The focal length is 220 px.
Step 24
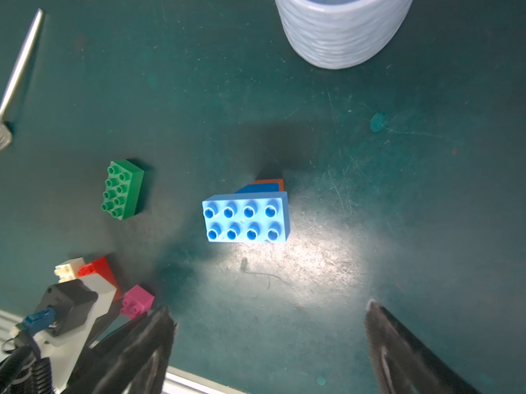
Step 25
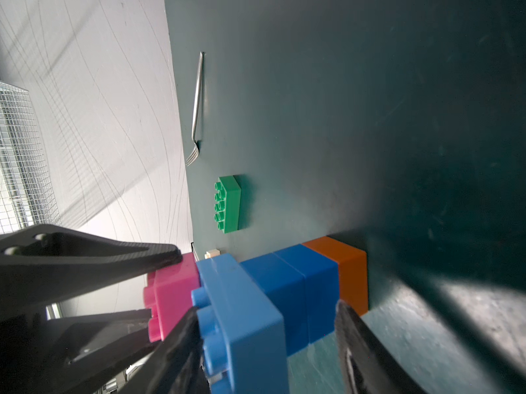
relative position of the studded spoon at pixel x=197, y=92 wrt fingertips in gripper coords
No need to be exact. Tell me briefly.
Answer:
0.12 meters to the left, 0.06 meters up and 0.35 meters forward.
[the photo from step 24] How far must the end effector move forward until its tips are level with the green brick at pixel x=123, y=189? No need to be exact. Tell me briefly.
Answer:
Close to 0.18 meters.
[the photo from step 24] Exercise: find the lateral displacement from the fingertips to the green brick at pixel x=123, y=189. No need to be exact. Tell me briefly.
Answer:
Roughly 0.18 meters to the left for the green brick at pixel x=123, y=189.
